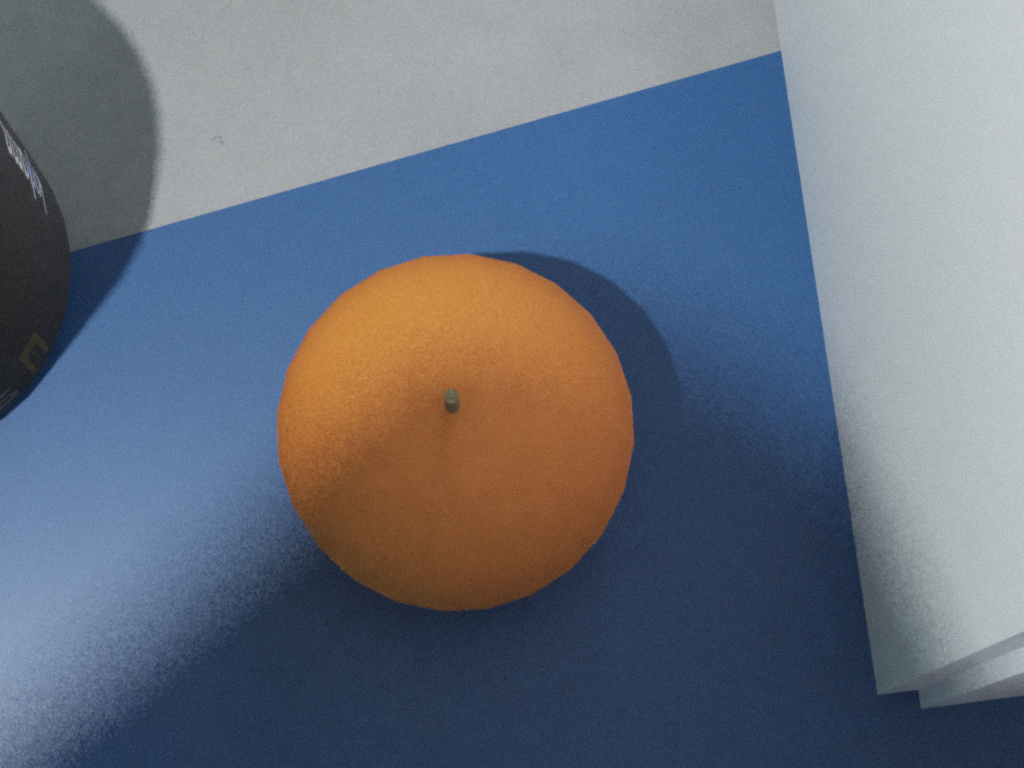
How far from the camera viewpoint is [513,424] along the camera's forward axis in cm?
46.2

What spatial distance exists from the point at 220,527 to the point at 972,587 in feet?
0.55

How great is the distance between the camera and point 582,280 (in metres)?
0.52

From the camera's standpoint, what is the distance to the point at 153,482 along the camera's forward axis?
1.696 ft

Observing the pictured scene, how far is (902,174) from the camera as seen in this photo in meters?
0.41

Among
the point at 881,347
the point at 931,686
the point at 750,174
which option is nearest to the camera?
the point at 881,347

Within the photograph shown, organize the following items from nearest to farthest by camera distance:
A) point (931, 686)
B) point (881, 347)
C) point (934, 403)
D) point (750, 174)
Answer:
point (934, 403) < point (881, 347) < point (931, 686) < point (750, 174)

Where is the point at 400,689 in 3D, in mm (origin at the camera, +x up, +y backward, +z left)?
(-56, -511, 20)

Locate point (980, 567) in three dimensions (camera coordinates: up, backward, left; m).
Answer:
(-0.026, -0.392, -0.065)

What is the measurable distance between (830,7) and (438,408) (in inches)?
3.65

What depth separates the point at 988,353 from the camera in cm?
36.7

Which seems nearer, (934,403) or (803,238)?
(934,403)

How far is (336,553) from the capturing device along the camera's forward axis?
478 mm

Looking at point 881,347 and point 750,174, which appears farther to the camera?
point 750,174

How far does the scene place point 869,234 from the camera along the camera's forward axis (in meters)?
0.45

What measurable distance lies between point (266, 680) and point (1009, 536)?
0.602 ft

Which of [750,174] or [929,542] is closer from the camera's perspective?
[929,542]

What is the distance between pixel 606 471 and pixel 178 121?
116 mm

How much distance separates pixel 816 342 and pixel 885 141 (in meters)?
0.10

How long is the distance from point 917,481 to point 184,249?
158mm

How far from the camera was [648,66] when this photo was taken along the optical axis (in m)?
0.53

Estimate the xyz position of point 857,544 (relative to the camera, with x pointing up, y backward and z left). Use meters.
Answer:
(-0.029, -0.512, -0.063)

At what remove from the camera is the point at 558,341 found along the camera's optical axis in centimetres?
47.0
